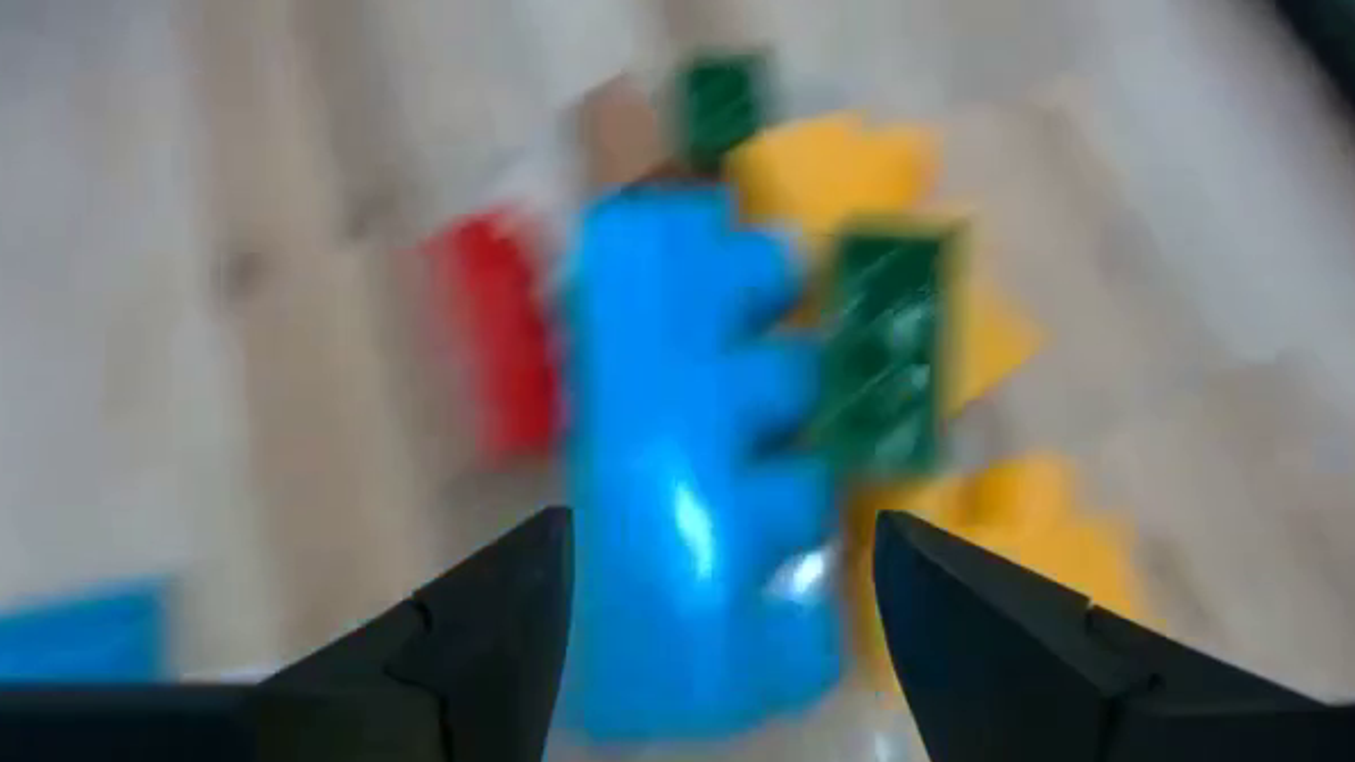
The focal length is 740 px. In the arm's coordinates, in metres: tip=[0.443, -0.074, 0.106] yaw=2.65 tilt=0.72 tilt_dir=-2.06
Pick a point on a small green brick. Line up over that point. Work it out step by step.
Small green brick: pixel (887, 308)
Where the gripper would land: (707, 587)
Gap right in the picture ~ 0.049 m
Gap up in the picture ~ 0.072 m
Picture right, in the arm's axes = (cos(yaw), sin(yaw)) = (cos(2.65), sin(2.65)) = (-0.882, 0.472)
Picture up, in the arm's axes = (-sin(yaw), cos(yaw)) = (-0.472, -0.882)
Move = gap right * picture right + gap up * picture up = 0.049 * (-0.882, 0.472) + 0.072 * (-0.472, -0.882) = (-0.077, -0.040) m
New position = tip + move = (0.443, -0.074) + (-0.077, -0.040) = (0.366, -0.114) m
Length of the move = sqrt((-0.077)**2 + (-0.040)**2) = 0.087 m
Already lined up (within 0.02 m)? 0.087 >= 0.02, so no
